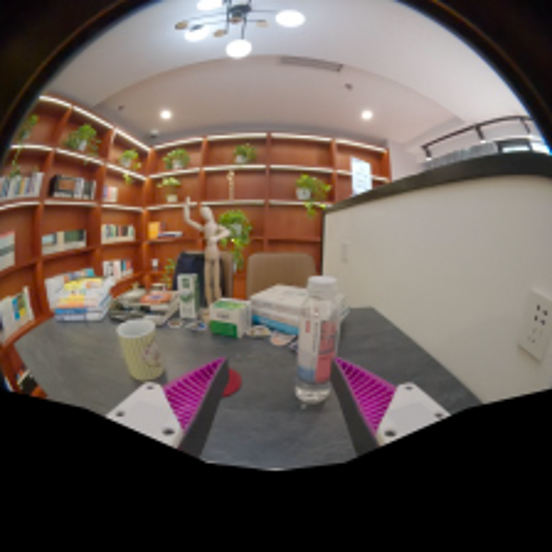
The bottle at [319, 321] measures 52 millimeters across.
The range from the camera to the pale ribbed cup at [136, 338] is 298 millimeters.
